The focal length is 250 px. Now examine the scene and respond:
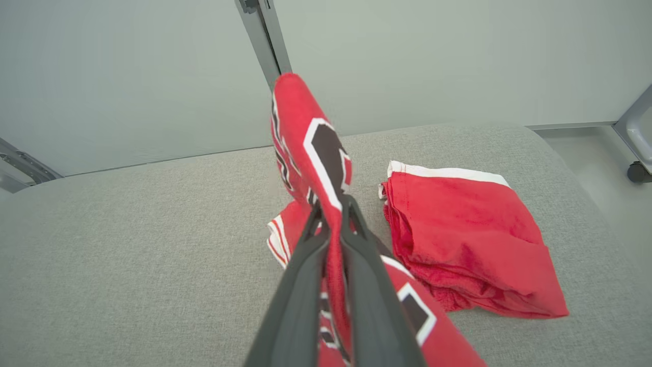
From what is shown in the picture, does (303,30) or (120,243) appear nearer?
(120,243)

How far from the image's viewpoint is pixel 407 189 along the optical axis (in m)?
0.285

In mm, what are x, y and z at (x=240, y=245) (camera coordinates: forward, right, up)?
(319, -109, -81)

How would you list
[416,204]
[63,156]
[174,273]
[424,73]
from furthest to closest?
1. [63,156]
2. [424,73]
3. [174,273]
4. [416,204]

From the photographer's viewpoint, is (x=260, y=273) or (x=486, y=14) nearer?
(x=260, y=273)

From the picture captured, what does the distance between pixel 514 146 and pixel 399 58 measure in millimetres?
358

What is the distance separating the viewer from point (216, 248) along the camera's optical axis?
1.055 feet

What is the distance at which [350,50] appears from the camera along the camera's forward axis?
59.6 cm

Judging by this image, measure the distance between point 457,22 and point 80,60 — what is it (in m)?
0.911

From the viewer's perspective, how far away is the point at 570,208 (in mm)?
297

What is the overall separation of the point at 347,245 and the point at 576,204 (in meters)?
0.381

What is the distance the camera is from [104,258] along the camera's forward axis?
33.9cm

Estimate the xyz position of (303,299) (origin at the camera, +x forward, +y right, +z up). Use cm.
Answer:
(6.0, -0.5, -2.8)

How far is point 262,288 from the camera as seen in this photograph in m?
0.284

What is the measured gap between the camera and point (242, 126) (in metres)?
0.780

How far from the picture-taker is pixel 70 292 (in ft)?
1.037

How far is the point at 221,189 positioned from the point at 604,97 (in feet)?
3.395

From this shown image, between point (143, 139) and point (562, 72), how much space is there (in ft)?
4.081

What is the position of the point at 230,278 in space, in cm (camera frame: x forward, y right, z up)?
(29.6, -11.3, -11.4)

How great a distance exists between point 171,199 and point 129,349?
0.203m

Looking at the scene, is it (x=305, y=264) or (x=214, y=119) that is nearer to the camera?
(x=305, y=264)

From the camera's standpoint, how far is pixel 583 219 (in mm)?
288

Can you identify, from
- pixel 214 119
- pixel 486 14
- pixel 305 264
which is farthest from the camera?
pixel 214 119
